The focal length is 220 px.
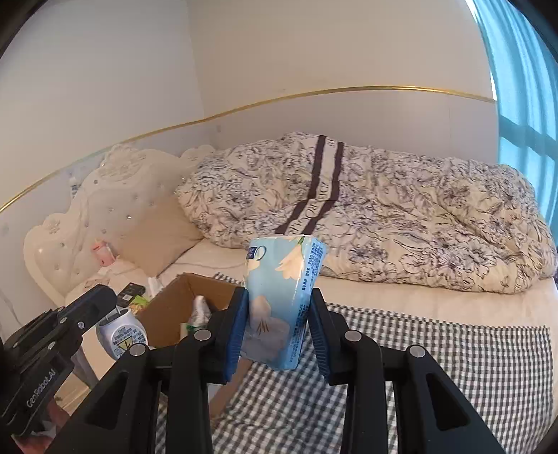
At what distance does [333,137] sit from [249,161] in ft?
1.827

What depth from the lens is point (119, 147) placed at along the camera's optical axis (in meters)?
1.000

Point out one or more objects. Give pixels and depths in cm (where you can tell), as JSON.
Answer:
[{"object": "flowered duvet", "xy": [384, 218], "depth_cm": 71.6}, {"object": "checked cloth", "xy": [480, 378]}, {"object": "crumpled wrapper", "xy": [200, 311], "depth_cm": 43.3}, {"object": "tissue pack", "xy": [283, 300], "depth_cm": 10.4}, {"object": "box", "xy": [177, 311], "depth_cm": 47.8}, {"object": "bed", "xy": [438, 303], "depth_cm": 43.1}]

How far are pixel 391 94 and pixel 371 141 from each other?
0.309m

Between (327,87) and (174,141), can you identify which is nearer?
(327,87)

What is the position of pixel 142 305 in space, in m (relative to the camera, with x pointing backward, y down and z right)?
(-0.574, 0.247, -0.439)

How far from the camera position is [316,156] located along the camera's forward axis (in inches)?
35.31

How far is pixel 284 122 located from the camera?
4.292ft

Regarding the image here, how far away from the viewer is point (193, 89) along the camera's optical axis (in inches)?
57.32

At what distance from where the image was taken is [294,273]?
0.106m

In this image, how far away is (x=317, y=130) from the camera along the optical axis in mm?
1231

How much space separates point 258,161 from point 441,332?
3.074 ft

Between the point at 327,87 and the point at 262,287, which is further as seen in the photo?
the point at 327,87

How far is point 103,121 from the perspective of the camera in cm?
92.1

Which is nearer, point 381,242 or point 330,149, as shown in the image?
point 381,242

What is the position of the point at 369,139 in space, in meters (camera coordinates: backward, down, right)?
(-1.101, -0.495, 0.510)

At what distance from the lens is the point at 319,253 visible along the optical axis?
11.6 centimetres

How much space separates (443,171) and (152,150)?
1586 mm
